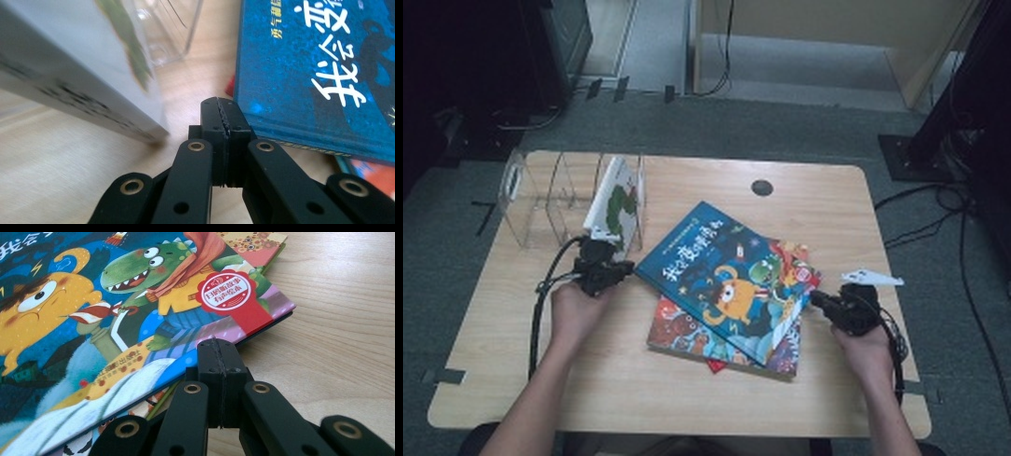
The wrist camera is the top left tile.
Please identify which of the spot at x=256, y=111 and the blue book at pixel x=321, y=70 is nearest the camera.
the spot at x=256, y=111

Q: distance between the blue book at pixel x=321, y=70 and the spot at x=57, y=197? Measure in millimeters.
164 millimeters

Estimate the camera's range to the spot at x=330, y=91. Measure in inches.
5.1 inches

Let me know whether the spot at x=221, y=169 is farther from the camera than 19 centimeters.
no

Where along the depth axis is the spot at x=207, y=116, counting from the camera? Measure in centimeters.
9.0 centimeters

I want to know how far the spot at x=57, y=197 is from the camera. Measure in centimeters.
9.9 centimeters

